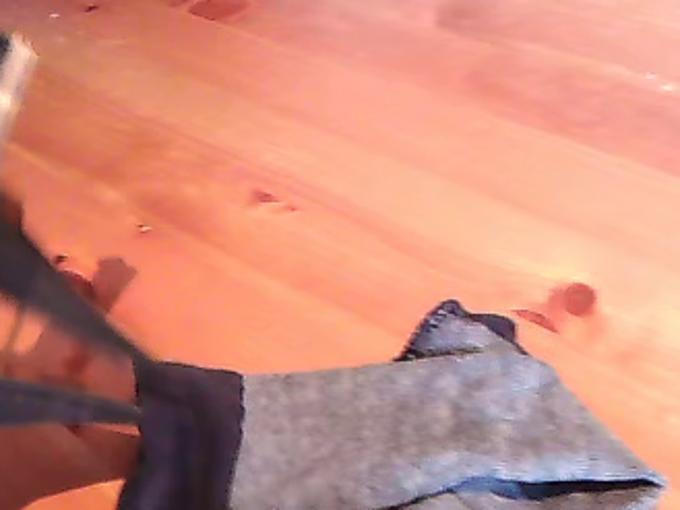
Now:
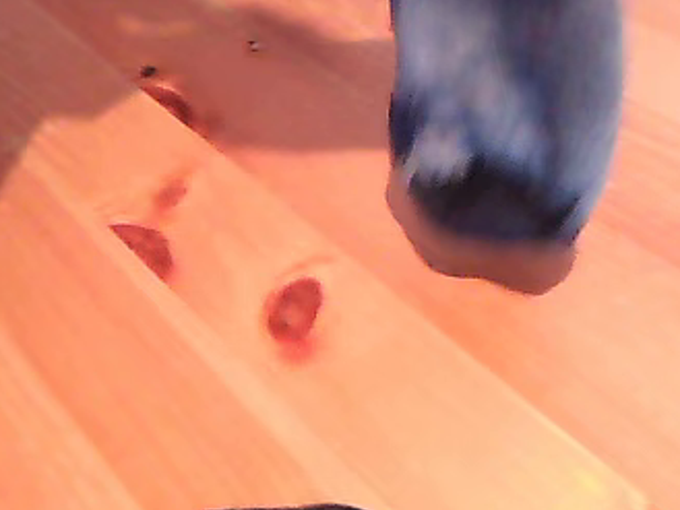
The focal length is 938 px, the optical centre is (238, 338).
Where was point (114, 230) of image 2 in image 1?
hidden
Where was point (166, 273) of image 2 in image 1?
[77, 428]
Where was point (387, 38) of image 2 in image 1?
[248, 211]
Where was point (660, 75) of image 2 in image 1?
[460, 221]
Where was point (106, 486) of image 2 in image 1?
out of view
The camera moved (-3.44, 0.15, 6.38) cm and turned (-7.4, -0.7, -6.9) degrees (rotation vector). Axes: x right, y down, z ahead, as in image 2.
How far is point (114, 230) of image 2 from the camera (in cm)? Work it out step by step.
Same point in image 1: hidden, so can't triangulate
Depth by eye ≈ 30.4 cm
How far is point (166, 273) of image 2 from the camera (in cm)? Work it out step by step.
Same point in image 1: (77, 428)
Lens distortion: small
With the camera's turn undone = (77, 428) rotated by (7.4, 0.7, 6.9) degrees = (87, 288)
Parallax in x = 87 - 166 = -79 px
Pixels from centre = 87 - 238 = -151 px
Depth = (focal length × move right - pixels from centre × move ahead) / parallax = (938 × (-3.44) - (-151) × 6.38) / (-79) = (-3226.72 - (-963.38)) / (-79) = -2263.34 / (-79) = 28.6 cm
